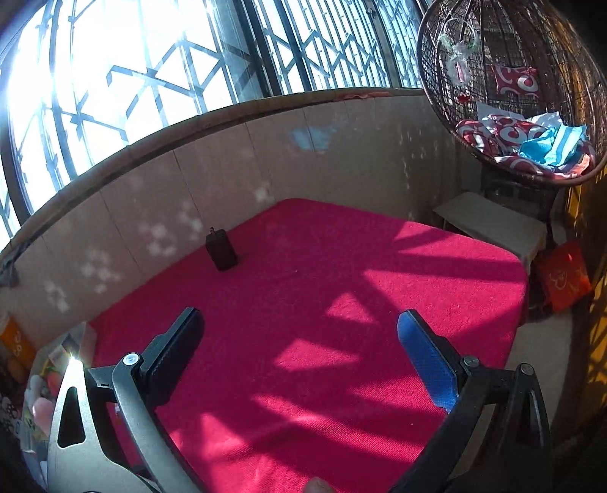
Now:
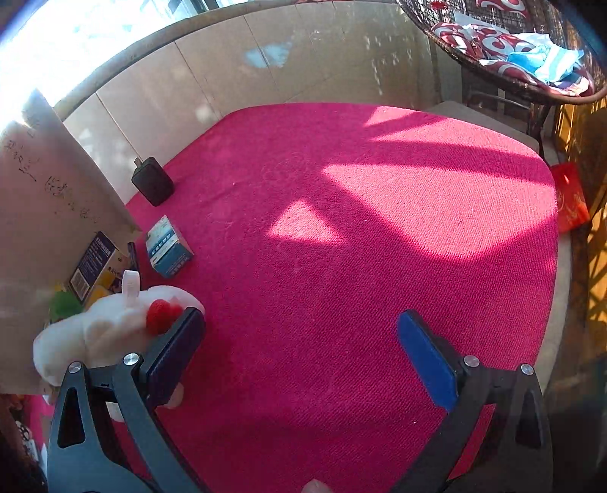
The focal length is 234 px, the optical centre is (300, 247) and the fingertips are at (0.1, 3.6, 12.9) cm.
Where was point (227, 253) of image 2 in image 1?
[291, 325]
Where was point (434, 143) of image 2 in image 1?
[441, 257]
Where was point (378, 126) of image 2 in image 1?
[404, 241]
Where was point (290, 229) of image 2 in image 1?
[341, 312]
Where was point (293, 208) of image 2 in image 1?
[342, 298]
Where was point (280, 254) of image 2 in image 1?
[333, 328]
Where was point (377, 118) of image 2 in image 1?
[404, 232]
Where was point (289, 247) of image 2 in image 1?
[340, 324]
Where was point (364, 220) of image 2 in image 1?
[389, 311]
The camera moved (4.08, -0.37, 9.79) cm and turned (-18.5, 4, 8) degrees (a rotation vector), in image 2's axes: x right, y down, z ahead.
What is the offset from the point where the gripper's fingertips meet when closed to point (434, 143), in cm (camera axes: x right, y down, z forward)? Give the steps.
In image 1: (441, 257)
Lens distortion: too large to triangulate
Depth: about 18.5 cm
Right of the camera: about 13.0 cm
Down from the camera: about -10.2 cm
From the fingertips = (right, down, depth) - fingertips = (13.0, -10.2, 18.5) - (0.1, 3.6, 12.9) = (12.9, -13.8, 5.6) cm
Between the fingers? no
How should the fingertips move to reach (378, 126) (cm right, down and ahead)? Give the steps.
In image 1: (404, 241)
Lens distortion: too large to triangulate
Depth: about 22.9 cm
Right of the camera: about 8.9 cm
Down from the camera: about -13.7 cm
From the fingertips = (right, down, depth) - fingertips = (8.9, -13.7, 22.9) - (0.1, 3.6, 12.9) = (8.8, -17.3, 10.0) cm
Between the fingers? no
